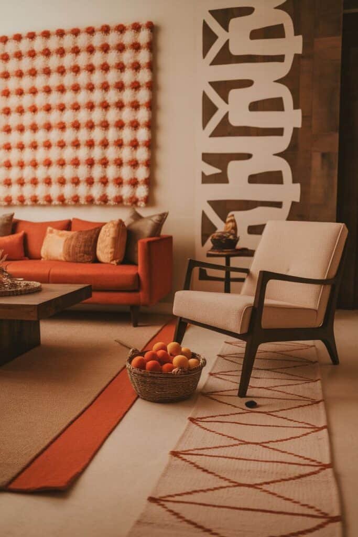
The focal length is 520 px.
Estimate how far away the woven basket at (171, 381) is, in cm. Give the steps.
Edges: (126, 362), (204, 367)
Physical size: about 37.2 cm
Size in pixels = sqrt((204 - 126)^2 + (367 - 362)^2) = 78 px
Depth = focal length * physical size / size in pixels = 520 * 37.2 / 78 = 248.0 cm
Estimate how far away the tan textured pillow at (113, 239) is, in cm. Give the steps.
Edges: (118, 219), (112, 264)
Physical size: about 38.4 cm
Size in pixels = sqrt((118 - 112)^2 + (264 - 219)^2) = 45 px
Depth = focal length * physical size / size in pixels = 520 * 38.4 / 45 = 443.7 cm
